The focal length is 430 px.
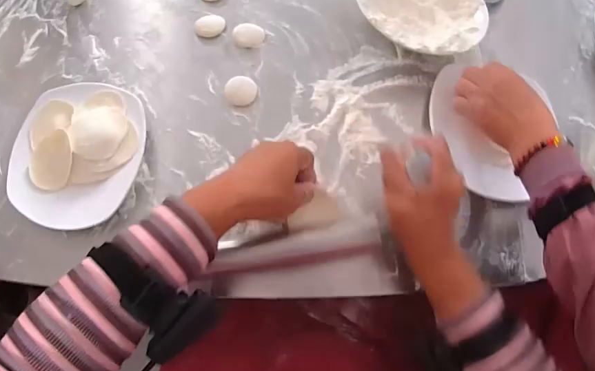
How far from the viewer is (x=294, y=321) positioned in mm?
490

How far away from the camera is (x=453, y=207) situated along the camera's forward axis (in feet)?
1.096

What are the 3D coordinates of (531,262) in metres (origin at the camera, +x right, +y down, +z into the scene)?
(0.272, 0.092, 0.433)

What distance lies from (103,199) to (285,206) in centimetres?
21.6

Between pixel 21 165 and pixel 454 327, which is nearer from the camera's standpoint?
pixel 454 327

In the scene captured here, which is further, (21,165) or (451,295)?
(21,165)

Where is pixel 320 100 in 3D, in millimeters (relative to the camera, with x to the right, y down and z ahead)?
(27, -99, 485)

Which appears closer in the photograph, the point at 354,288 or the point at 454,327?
the point at 454,327

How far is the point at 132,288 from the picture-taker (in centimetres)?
27.5

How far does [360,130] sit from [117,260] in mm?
302

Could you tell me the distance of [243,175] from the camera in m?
0.332

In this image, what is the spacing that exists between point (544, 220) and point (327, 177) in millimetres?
228

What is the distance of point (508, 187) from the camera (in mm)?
438

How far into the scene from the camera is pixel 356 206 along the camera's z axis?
437mm

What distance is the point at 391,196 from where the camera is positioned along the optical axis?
34.8 cm

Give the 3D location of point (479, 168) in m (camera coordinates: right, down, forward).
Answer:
(0.204, -0.018, 0.446)

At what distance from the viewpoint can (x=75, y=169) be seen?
435 millimetres

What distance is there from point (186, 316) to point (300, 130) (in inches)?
9.66

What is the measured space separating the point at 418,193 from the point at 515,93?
17.2 cm

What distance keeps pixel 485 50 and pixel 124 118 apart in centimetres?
48.5

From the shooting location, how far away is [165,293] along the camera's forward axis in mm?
309
